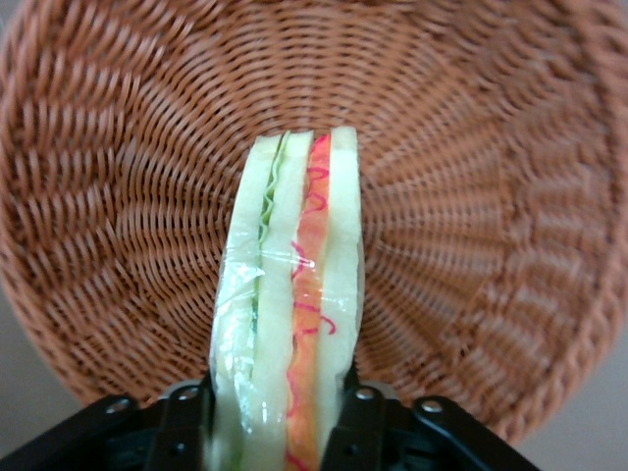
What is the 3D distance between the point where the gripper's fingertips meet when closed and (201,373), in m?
0.092

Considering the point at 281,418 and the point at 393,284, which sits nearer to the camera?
the point at 281,418

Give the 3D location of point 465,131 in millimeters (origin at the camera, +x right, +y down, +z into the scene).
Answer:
(75, -55, 192)

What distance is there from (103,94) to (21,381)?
0.198 meters

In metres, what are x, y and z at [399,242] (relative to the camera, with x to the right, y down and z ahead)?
(0.045, 0.001, 0.208)

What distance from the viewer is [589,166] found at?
17.0cm

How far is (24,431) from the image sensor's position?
0.850 feet

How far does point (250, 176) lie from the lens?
0.153m

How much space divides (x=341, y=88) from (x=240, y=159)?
6.3cm

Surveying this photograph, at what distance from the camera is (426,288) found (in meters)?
0.213

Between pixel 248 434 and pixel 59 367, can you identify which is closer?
pixel 248 434

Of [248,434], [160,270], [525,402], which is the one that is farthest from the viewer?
[160,270]

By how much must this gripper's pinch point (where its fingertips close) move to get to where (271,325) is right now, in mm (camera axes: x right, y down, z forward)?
(-3, -25, -38)

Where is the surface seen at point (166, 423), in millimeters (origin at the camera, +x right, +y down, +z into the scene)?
(-40, 49, 102)

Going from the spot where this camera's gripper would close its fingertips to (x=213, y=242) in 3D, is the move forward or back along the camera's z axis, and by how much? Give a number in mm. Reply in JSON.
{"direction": "forward", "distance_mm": 48}

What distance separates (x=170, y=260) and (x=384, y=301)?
0.406 ft

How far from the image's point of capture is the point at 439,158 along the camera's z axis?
19.6 centimetres

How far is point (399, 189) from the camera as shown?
201 millimetres

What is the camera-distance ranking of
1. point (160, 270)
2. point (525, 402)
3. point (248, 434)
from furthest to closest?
point (160, 270) > point (525, 402) > point (248, 434)

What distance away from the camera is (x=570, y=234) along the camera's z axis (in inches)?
7.16

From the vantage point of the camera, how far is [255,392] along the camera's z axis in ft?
0.392

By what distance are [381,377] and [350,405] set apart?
0.122 meters

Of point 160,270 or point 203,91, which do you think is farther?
point 160,270

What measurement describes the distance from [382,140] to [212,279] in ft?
0.394

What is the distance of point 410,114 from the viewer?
0.630 ft

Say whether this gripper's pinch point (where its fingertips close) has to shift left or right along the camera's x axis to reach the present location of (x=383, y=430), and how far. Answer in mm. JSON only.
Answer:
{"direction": "right", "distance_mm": 29}

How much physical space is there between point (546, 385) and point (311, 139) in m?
0.160
